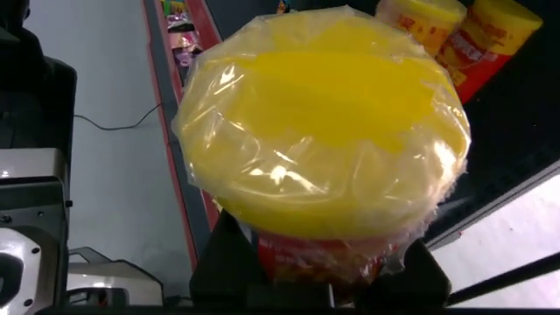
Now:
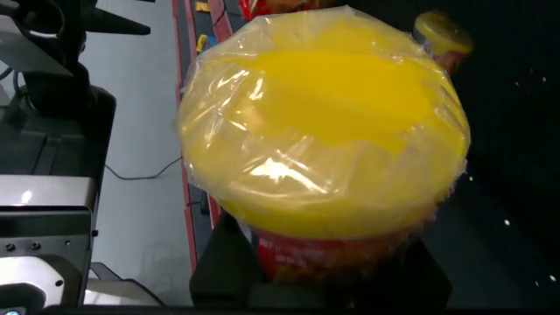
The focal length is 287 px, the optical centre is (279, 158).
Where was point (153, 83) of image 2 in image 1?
[122, 44]
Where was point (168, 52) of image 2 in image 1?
[134, 16]
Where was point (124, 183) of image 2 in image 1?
[102, 133]
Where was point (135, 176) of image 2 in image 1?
[114, 125]
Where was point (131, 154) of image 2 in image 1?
[108, 107]
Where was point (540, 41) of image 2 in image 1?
out of view
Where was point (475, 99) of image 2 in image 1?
out of view
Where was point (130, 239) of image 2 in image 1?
[116, 178]
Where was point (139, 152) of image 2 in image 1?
[115, 105]
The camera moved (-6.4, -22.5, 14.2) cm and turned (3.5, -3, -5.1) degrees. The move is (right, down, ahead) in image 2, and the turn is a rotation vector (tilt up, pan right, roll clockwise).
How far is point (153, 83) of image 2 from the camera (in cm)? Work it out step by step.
Match in image 1: (122, 44)
Lens distortion: small
Without the rotation = (122, 44) rotated by (-3.5, 3, 5.1) degrees = (154, 54)
Shift in y = 54 − 83 = -29 px
Pixels from centre = 54 − 158 = -104 px
Depth = (focal length × move down − pixels from centre × move ahead) / shift = (287 × (-22.5) − (-104) × 14.2) / (-29) = (-6457.5 − (-1476.8)) / (-29) = -4980.7 / (-29) = 171.7 cm
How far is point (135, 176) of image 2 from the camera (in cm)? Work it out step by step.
Match in image 1: (114, 125)
Lens distortion: small
Without the rotation = (114, 125) rotated by (-3.5, 3, 5.1) degrees = (137, 130)
Shift in y = 130 − 176 = -46 px
Pixels from centre = 130 − 158 = -28 px
Depth = (focal length × move down − pixels from centre × move ahead) / shift = (287 × (-22.5) − (-28) × 14.2) / (-46) = (-6457.5 − (-397.6)) / (-46) = -6059.9 / (-46) = 131.7 cm
